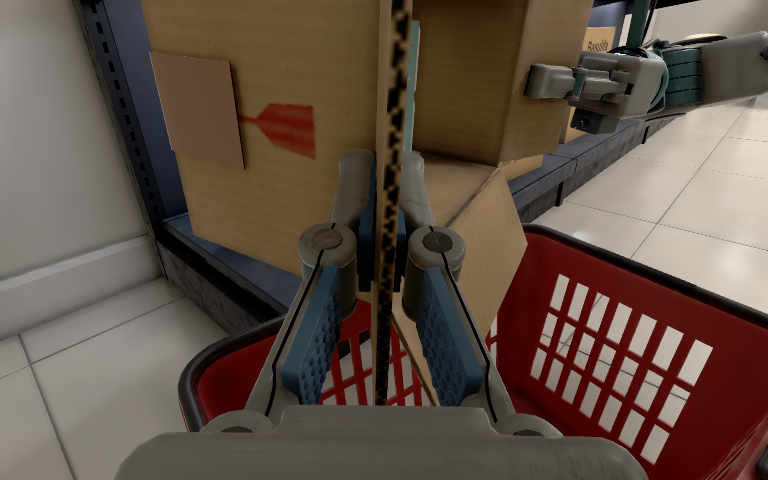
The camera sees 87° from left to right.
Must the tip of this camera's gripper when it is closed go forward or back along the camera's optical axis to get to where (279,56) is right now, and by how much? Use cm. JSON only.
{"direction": "forward", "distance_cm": 2.4}

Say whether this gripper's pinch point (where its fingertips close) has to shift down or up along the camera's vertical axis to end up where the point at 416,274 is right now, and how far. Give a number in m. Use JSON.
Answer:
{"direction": "down", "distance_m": 0.021}

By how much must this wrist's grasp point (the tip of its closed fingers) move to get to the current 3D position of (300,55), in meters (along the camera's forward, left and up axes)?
(0.019, 0.031, 0.058)

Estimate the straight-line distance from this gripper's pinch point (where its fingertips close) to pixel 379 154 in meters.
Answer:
0.032

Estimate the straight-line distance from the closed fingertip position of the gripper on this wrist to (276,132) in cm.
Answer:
7.1

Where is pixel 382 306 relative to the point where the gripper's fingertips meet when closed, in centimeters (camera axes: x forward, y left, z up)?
(-3.7, -0.1, -2.9)

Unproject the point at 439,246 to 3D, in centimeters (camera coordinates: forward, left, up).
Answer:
(10.1, -1.4, -0.2)

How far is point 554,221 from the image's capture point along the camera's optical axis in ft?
3.481

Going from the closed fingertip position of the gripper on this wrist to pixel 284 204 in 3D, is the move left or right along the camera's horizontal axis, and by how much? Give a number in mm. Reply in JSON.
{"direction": "left", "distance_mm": 47}

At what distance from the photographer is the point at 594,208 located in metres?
1.135

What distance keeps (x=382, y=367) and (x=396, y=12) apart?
0.084 m

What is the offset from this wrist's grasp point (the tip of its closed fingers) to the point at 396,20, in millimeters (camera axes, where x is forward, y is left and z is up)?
(-68, -3, 24)

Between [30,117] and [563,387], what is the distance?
882mm

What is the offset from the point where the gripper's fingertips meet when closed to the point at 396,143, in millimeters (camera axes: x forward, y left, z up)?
(-58, -4, 6)

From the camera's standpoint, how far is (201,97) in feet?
0.618

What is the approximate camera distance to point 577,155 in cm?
110.5

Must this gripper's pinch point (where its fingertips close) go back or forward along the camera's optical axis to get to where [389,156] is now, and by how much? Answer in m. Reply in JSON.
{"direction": "back", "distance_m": 0.056}

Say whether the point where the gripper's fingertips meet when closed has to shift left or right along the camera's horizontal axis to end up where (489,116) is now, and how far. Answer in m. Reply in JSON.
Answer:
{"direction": "right", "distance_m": 0.093}

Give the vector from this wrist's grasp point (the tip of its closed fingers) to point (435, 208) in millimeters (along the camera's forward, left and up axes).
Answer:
(149, -38, 10)
